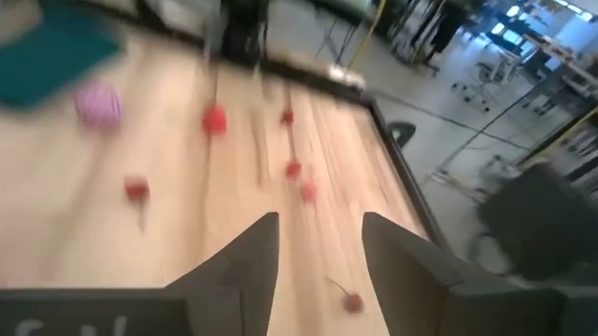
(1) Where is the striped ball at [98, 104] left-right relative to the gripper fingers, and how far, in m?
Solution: left: 0.261 m
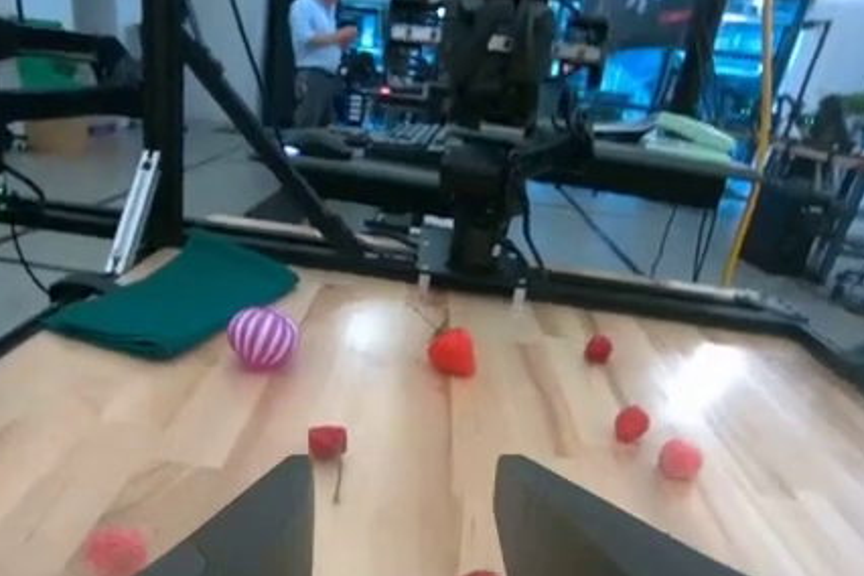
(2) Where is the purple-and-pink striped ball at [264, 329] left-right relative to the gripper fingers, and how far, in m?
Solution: left: 0.077 m
